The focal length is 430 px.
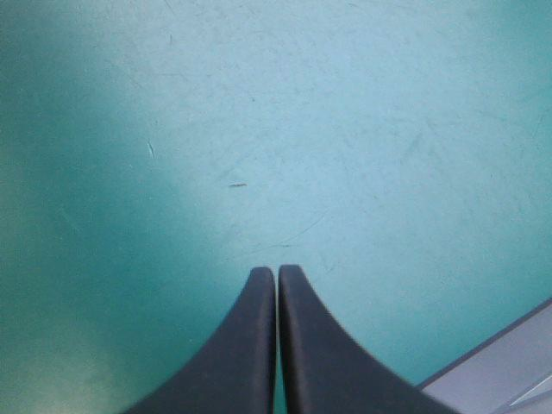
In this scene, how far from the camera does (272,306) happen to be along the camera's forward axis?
0.095m

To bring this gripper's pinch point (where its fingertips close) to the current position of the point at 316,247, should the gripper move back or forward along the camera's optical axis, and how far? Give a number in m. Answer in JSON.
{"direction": "forward", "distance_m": 0.105}

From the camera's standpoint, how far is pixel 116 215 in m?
0.223

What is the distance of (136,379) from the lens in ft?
0.666

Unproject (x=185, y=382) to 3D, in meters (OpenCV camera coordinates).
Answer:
(-0.013, 0.031, 0.067)

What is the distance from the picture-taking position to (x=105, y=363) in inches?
8.04

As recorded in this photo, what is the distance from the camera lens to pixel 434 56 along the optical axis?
26.1cm

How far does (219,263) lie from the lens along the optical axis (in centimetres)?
22.0

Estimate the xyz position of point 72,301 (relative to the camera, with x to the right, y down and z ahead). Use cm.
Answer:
(-9.8, 5.7, 21.1)

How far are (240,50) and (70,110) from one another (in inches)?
4.01

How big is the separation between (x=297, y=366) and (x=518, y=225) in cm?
21.0

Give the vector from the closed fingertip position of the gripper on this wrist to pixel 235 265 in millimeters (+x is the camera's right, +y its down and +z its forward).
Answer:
(-21, 10, 100)

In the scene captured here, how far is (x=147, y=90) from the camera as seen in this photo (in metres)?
0.244

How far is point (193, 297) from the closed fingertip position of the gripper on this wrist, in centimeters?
10.6

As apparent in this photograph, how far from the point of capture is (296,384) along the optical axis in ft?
0.217

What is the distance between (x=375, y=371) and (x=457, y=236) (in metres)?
0.183

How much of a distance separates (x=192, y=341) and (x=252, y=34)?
6.96 inches

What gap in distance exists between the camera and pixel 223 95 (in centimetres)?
24.6

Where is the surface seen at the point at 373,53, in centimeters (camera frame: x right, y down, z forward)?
(6.1, -8.0, 25.9)

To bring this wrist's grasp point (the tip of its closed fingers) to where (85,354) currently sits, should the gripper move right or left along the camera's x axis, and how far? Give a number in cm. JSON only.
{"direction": "left", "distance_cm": 9.0}

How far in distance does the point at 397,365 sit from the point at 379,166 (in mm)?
104

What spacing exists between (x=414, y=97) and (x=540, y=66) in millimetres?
84
